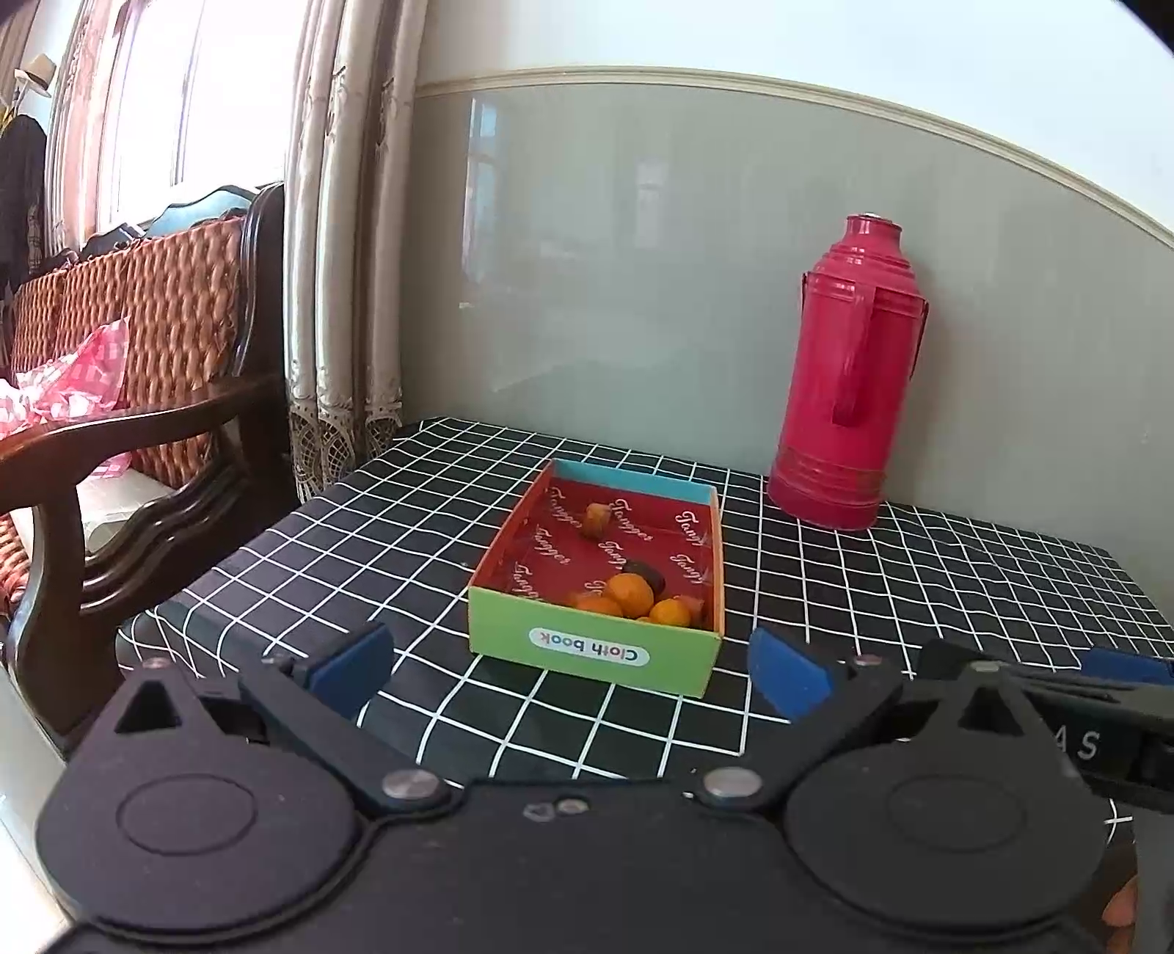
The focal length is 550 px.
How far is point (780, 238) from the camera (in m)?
0.62
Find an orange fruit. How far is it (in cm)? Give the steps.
Pixel: (629, 591)
Edge pixels: (615, 575), (648, 613)
Apparent span = √((648 − 615)² + (613 − 575)²) = 50 px
Real span ≈ 3.7 cm
Distance from the camera = focal length × real span ÷ apparent span = 550 × 3.7 ÷ 50 = 40.7 cm
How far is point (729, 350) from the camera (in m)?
0.70
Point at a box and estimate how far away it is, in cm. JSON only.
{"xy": [666, 521], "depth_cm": 54.7}
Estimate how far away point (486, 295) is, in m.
0.77
